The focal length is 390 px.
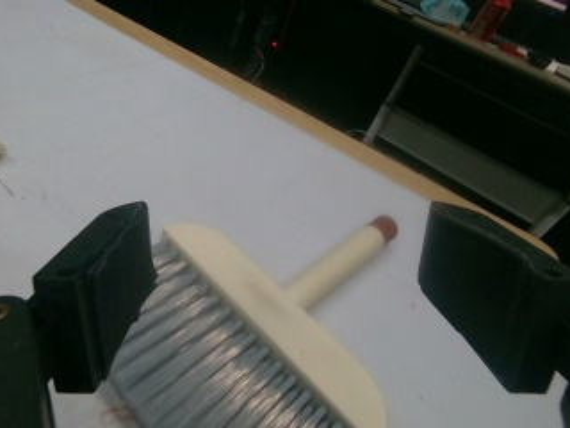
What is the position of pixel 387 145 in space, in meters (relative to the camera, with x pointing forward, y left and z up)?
(1.721, -0.441, 0.298)

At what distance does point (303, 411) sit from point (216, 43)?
1.935 metres

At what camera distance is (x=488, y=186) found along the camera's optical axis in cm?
160.1

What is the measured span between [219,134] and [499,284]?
1.098ft

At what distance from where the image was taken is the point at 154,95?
39.6cm

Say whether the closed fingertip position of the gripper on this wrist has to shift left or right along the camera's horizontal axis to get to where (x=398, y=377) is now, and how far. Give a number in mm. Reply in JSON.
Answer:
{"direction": "right", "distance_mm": 67}

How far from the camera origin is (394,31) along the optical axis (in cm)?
156.3

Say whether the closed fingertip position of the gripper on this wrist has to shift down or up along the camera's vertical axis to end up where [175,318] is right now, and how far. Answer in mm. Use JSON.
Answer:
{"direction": "down", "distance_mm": 49}

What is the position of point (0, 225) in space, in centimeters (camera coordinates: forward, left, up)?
(21.4, 16.7, -0.7)

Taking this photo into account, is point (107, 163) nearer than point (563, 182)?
Yes

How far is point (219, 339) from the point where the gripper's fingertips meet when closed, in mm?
107

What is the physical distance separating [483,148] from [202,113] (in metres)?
1.433

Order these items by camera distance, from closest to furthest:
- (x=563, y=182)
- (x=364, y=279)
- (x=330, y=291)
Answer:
(x=330, y=291), (x=364, y=279), (x=563, y=182)

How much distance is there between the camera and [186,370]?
0.596 ft

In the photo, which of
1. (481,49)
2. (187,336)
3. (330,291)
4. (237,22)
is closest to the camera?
(187,336)

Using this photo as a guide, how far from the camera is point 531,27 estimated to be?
1.256 metres

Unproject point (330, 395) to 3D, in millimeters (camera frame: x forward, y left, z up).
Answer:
(185, -21, -86)

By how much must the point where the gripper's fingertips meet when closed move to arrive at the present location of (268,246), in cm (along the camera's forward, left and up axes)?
(17.0, 1.3, -1.8)

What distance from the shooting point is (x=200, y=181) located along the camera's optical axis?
31.2 cm

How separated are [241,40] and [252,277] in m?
1.880

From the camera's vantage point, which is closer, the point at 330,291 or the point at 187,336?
the point at 187,336

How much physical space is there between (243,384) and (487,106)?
157.3 centimetres

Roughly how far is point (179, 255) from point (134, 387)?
7.7 centimetres

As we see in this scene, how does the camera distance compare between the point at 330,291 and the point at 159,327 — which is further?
the point at 330,291

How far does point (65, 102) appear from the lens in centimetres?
33.2

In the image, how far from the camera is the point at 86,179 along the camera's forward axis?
0.268 m

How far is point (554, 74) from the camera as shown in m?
1.137
